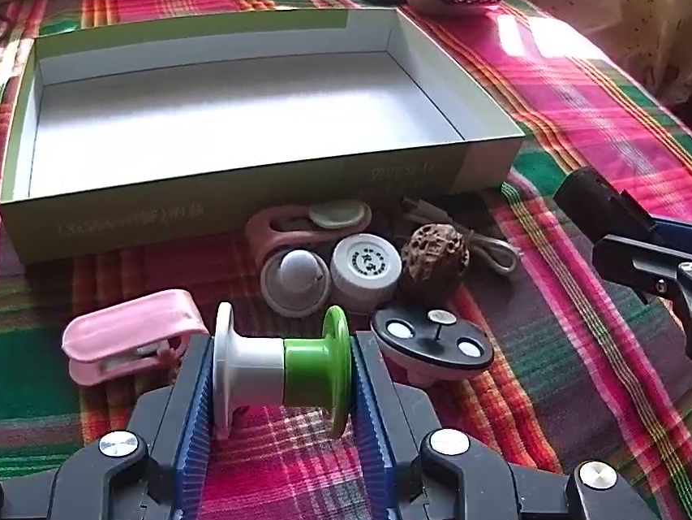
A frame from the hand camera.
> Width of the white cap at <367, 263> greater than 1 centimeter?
Yes.
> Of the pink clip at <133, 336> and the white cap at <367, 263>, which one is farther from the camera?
The white cap sits farther back.
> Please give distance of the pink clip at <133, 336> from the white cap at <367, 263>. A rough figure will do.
Roughly 9 centimeters.
